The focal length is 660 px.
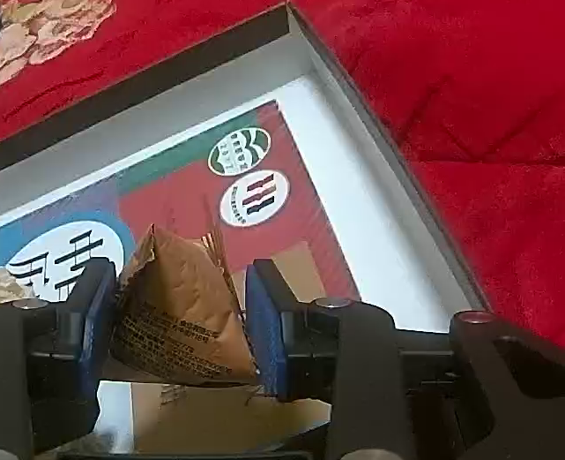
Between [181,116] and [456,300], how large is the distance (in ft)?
0.60

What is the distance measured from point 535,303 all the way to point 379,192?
7.5 centimetres

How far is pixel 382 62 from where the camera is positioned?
27.5cm

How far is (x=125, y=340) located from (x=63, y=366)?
0.05 metres

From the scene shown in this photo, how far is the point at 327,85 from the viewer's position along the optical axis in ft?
0.93

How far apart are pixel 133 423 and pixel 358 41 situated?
0.641ft

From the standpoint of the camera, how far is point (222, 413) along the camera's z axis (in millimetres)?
196

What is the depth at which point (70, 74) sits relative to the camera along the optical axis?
16.81 inches

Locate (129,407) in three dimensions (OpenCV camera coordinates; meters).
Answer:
(-0.050, 0.061, 0.214)

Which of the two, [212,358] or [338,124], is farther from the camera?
[338,124]

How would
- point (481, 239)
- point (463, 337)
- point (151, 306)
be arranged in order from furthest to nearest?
point (481, 239)
point (151, 306)
point (463, 337)

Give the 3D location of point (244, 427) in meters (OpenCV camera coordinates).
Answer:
(-0.009, 0.056, 0.181)

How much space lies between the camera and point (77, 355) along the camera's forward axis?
3.65 inches

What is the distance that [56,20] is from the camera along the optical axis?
53.3 centimetres

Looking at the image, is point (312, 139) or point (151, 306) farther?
point (312, 139)

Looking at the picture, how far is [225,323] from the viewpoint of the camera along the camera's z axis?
14.2 centimetres

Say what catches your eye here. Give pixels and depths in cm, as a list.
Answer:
- brown triangular snack packet (178, 310): 14.0 cm
- box (339, 159): 26.2 cm

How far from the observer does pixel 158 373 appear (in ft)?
0.47
